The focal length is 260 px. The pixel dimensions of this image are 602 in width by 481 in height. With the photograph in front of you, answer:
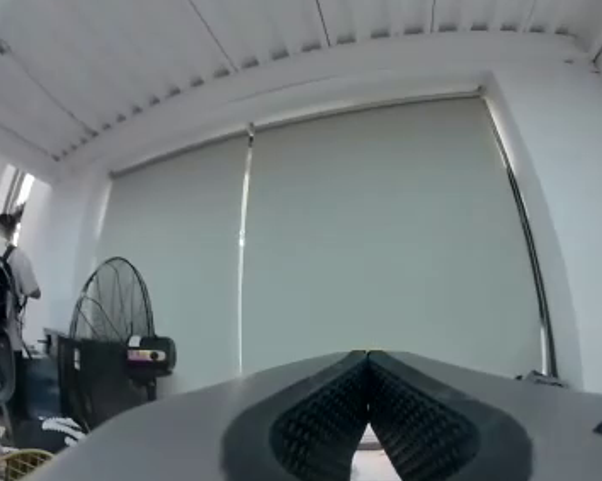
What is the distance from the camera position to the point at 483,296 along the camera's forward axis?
109.7cm

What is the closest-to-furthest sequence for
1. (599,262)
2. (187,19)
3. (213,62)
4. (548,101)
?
(599,262) < (548,101) < (187,19) < (213,62)

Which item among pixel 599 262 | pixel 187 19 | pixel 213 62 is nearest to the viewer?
pixel 599 262

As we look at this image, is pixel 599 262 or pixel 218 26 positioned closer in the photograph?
pixel 599 262

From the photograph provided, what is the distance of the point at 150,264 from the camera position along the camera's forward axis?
6.163 ft

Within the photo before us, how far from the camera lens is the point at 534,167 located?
3.131ft

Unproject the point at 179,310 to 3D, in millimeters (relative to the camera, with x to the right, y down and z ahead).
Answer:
(-822, 460, 1693)

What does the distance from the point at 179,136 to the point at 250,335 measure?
158.7cm

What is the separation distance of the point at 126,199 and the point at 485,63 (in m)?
2.999

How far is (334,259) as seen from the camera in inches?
55.92

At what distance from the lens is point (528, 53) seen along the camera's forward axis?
1051mm

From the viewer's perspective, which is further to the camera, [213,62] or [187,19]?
[213,62]

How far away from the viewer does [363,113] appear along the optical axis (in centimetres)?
159.8

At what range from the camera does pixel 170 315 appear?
1709 millimetres

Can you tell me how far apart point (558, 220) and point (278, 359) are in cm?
166.6

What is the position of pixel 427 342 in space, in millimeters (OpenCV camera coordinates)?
(622, 533, 1148)

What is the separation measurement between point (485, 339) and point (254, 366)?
4.180 ft

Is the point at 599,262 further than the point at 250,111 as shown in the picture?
No

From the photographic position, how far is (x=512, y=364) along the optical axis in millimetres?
962

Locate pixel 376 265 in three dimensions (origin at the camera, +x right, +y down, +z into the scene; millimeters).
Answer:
(401, 141, 1330)

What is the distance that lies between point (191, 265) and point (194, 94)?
1.284m

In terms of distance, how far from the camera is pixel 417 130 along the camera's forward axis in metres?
1.441

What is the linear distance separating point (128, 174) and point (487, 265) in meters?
2.950
